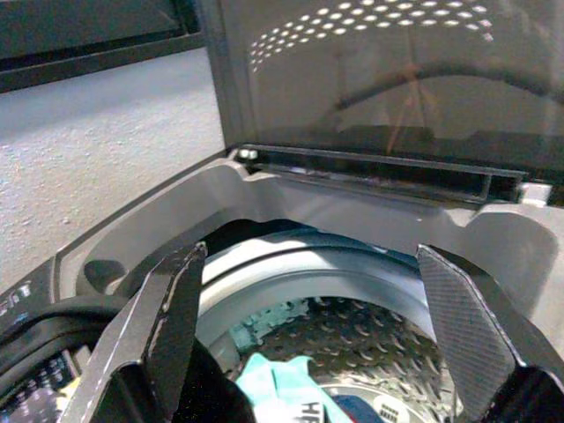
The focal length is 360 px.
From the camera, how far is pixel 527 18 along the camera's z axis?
9.11 inches

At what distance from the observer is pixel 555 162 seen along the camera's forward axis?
9.97 inches

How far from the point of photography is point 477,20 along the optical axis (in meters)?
0.252

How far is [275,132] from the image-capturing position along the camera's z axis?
18.22 inches

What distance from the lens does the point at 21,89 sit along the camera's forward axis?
485 millimetres

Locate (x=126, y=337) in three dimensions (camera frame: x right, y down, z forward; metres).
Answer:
(-0.031, 0.026, 0.071)

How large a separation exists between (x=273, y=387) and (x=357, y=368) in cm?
14.0

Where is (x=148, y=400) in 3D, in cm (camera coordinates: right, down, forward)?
(-2.6, 3.8, 7.0)

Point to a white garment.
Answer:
(291,407)

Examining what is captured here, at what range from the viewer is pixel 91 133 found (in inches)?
22.11

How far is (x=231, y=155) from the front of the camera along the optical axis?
517 mm

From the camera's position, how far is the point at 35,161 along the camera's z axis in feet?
1.687

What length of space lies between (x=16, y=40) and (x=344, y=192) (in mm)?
469

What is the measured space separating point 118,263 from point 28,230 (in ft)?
0.652

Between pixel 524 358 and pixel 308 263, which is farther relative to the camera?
pixel 308 263

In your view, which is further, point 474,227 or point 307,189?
point 307,189

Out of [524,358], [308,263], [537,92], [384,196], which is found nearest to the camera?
[524,358]

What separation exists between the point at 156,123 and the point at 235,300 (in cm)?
34.7
